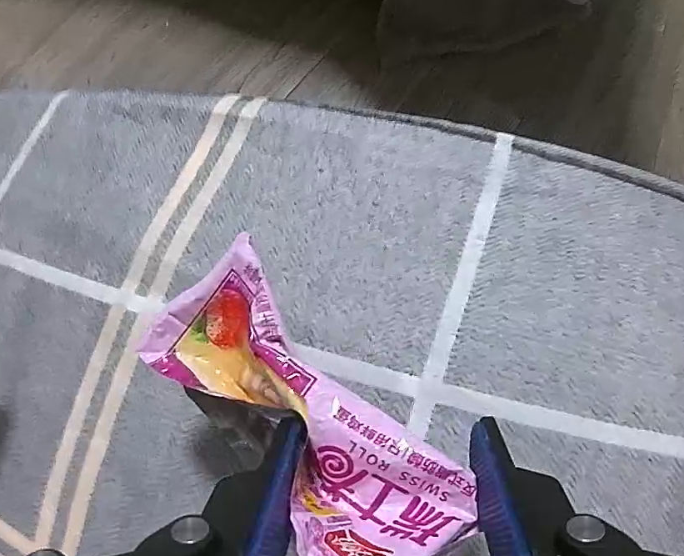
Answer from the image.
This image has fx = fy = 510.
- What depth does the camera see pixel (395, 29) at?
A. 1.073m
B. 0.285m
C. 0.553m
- C
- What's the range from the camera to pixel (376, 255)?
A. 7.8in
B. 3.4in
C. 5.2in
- A
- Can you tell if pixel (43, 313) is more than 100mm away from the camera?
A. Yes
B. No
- A
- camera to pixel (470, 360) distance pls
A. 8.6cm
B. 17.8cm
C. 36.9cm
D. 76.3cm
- B
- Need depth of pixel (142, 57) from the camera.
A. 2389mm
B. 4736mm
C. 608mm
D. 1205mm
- C
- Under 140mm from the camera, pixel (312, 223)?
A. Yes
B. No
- B
